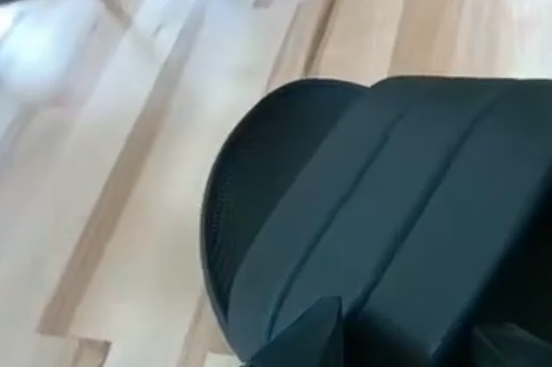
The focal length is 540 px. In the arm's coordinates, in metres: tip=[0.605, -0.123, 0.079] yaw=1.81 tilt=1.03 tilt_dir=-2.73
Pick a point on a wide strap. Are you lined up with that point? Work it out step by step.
Wide strap: pixel (394, 341)
Where the gripper would land if lowered vertically: (398, 321)
Error right in the picture: about 0.000 m
Error up in the picture: about -0.007 m
Picture right, in the arm's axes = (cos(yaw), sin(yaw)) = (cos(1.81), sin(1.81)) = (-0.237, 0.972)
Picture up, in the arm's axes = (-sin(yaw), cos(yaw)) = (-0.972, -0.237)
Move = error right * picture right + error up * picture up = 0.000 * (-0.237, 0.972) + (-0.007) * (-0.972, -0.237) = (0.007, 0.002) m
Goal = tip + move = (0.605, -0.123) + (0.007, 0.002) = (0.612, -0.121) m
Length of the move = sqrt(0.007^2 + 0.002^2) = 0.007 m
Lined up (within 0.02 m)? 0.007 < 0.02, so yes
